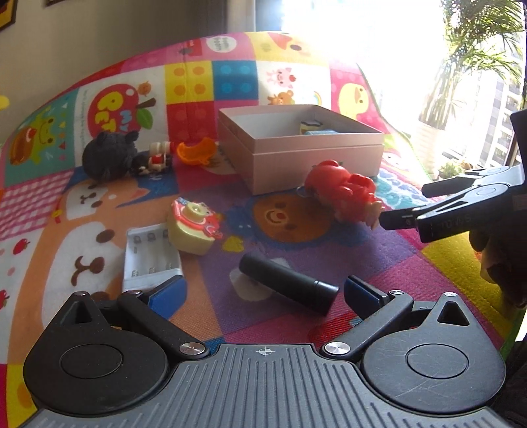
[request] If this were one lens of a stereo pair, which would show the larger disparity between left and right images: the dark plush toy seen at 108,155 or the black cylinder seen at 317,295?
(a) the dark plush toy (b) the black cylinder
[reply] b
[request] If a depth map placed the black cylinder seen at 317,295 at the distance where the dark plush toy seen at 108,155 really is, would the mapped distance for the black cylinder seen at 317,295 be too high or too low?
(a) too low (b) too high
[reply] b
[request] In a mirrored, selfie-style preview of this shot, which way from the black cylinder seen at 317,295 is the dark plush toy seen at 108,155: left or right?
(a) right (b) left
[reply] a
